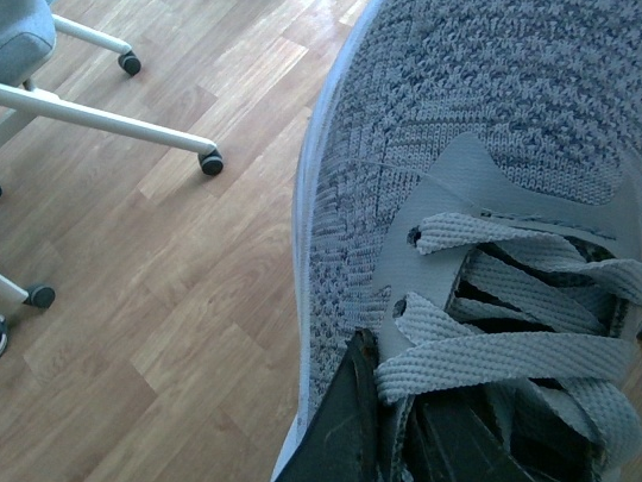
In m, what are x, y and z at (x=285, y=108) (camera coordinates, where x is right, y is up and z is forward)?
(-0.074, 0.281, 1.014)

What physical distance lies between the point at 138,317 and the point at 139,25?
85.9cm

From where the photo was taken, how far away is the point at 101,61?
4.211ft

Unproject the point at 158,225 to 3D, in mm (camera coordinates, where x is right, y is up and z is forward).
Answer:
(-329, 31, 972)

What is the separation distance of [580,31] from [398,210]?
0.055 metres

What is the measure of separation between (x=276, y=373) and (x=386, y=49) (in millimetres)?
707

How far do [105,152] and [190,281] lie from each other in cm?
44.8

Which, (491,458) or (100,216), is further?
(100,216)

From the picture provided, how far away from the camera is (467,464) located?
61mm

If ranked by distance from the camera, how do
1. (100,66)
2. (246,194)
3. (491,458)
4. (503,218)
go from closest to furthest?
1. (491,458)
2. (503,218)
3. (246,194)
4. (100,66)

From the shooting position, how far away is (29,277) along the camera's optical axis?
101.0 centimetres

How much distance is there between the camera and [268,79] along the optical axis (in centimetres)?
106.9

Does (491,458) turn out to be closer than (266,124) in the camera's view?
Yes

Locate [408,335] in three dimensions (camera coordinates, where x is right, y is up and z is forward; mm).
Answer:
(15, -16, 79)

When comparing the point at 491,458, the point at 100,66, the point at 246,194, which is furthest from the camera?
the point at 100,66

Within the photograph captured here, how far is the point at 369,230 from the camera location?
10.3cm

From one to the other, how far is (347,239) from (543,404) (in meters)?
0.050

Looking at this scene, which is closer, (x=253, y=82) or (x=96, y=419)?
(x=96, y=419)

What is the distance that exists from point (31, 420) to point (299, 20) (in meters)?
1.001

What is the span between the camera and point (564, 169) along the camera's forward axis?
9.2 centimetres

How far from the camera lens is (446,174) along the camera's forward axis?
0.097m

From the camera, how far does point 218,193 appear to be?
3.169 ft

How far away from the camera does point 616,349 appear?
0.074 m
